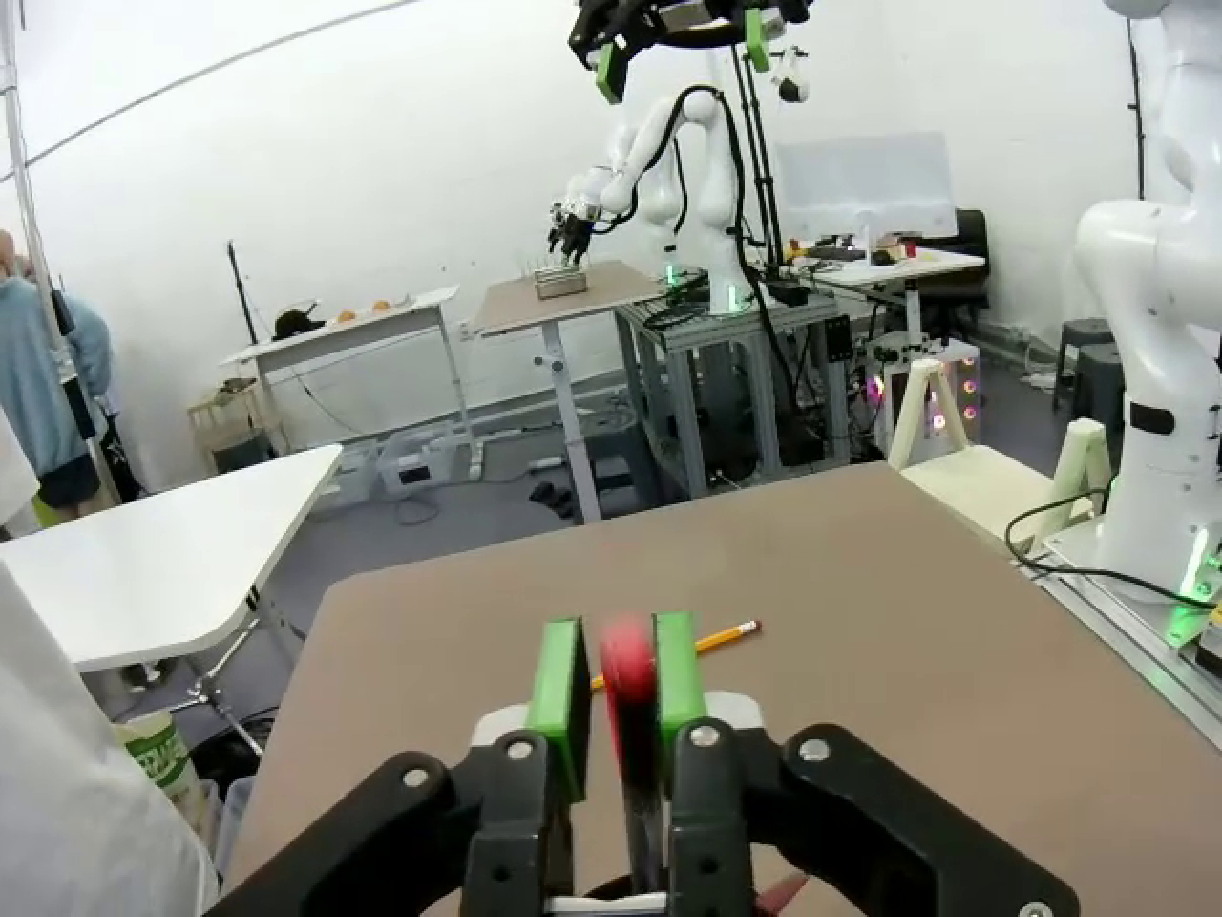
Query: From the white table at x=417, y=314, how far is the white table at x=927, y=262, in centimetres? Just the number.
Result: 227.3
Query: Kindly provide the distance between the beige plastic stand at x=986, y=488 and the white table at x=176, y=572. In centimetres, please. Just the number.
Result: 119.1
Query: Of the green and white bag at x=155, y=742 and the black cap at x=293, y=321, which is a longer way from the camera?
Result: black cap
